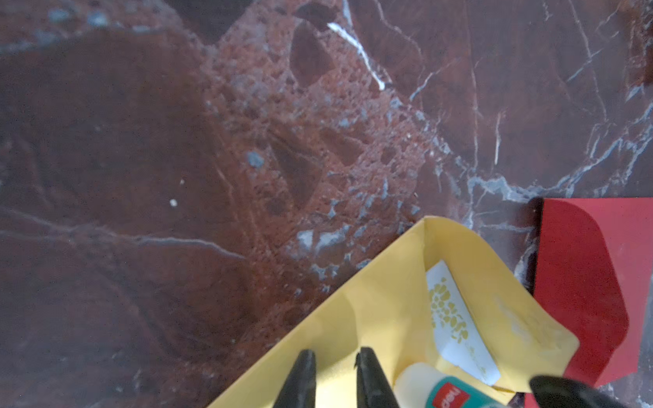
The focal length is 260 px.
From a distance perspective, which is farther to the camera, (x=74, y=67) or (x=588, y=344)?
(x=588, y=344)

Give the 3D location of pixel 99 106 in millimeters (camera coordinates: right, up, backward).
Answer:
(-61, 25, -74)

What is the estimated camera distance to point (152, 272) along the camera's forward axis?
0.080m

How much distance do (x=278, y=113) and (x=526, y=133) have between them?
0.374 feet

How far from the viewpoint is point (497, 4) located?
0.109m

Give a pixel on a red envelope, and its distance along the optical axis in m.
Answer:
(595, 279), 0.115 m

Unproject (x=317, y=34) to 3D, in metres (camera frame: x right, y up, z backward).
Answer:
(-0.003, 0.052, -0.089)

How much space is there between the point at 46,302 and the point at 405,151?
0.120 m

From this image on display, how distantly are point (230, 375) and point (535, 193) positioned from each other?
15.3cm

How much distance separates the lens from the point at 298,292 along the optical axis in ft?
0.309

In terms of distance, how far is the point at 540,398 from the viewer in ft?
0.204

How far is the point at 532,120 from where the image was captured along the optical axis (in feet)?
0.396

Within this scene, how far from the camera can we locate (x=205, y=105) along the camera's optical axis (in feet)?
0.266

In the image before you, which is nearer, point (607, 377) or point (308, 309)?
point (308, 309)

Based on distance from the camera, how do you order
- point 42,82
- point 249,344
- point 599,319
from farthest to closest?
point 599,319 → point 249,344 → point 42,82

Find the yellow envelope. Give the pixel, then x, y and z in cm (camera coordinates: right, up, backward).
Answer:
(388,317), at (2.5, -4.2, -10.2)

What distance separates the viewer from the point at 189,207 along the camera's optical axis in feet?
0.269

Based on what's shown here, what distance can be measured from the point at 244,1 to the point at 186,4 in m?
0.016

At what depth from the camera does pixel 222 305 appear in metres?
0.087
